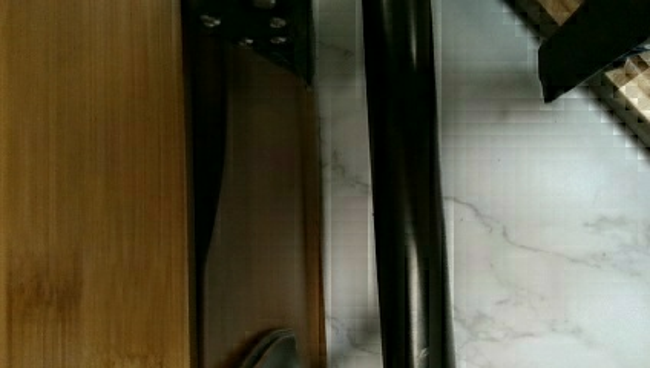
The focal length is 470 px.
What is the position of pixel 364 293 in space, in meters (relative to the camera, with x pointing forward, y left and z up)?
(0.225, -0.015, -0.055)

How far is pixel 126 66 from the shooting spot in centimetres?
11.2

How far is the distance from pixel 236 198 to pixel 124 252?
1.41 inches

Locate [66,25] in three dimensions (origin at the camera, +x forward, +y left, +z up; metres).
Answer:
(0.117, 0.066, 0.038)

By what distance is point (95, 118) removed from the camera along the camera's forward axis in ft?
0.372

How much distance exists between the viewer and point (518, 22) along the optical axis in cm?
21.5

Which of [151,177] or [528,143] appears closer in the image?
[151,177]

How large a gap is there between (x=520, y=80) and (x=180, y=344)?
181 millimetres

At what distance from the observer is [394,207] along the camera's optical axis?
0.141m

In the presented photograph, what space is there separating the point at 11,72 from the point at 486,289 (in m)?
0.192

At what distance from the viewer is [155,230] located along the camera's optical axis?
0.354 feet

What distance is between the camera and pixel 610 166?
0.204 meters

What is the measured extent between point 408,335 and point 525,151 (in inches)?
4.50

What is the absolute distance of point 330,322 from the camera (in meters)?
0.227

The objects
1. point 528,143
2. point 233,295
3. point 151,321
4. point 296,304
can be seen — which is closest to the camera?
point 151,321

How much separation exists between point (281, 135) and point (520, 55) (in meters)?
0.116

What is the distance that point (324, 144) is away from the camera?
0.769 feet

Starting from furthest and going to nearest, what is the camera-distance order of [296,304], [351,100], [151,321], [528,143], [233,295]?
[351,100], [528,143], [296,304], [233,295], [151,321]

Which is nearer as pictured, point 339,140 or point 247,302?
point 247,302

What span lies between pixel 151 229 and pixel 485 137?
0.520ft

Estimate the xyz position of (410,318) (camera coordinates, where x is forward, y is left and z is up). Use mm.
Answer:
(138, -23, -40)

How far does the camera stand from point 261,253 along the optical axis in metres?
0.155

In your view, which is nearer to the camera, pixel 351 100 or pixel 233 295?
pixel 233 295
